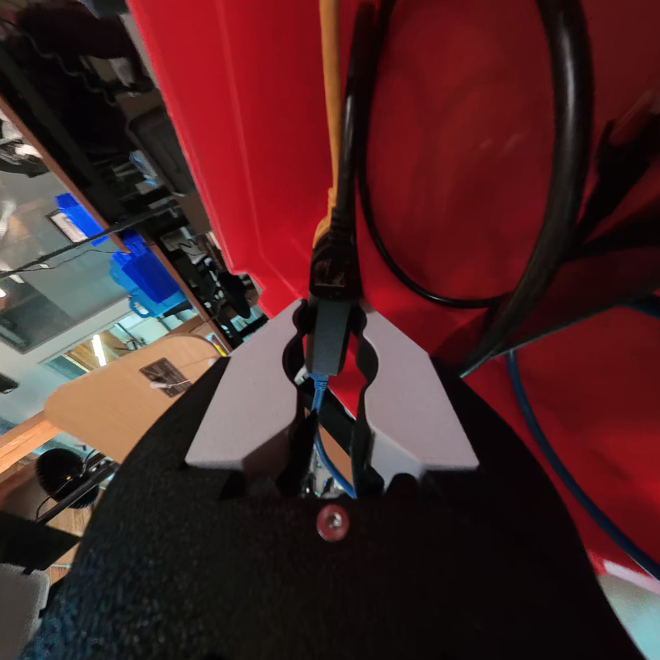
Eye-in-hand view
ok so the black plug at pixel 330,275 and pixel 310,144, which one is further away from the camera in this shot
pixel 310,144

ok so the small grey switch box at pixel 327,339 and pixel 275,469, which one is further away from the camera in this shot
the small grey switch box at pixel 327,339

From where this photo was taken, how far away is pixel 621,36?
8 centimetres

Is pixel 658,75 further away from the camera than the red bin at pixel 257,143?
no

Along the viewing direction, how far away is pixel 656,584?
13 centimetres

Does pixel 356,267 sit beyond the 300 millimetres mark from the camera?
no

